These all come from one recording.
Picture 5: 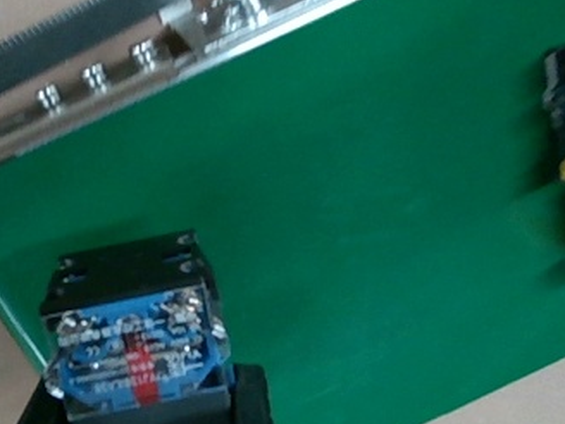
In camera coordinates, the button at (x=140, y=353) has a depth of 132 mm.
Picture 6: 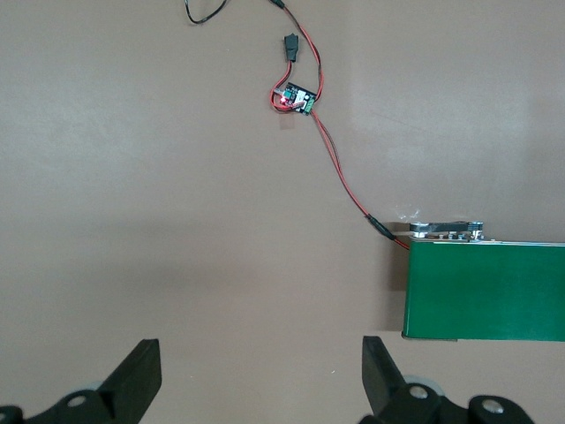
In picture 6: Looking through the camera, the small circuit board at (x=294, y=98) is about 529 mm away.
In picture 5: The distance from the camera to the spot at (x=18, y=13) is 216 mm.
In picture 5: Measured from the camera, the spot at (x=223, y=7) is 195 mm away.
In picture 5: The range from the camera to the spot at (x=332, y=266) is 211 mm.
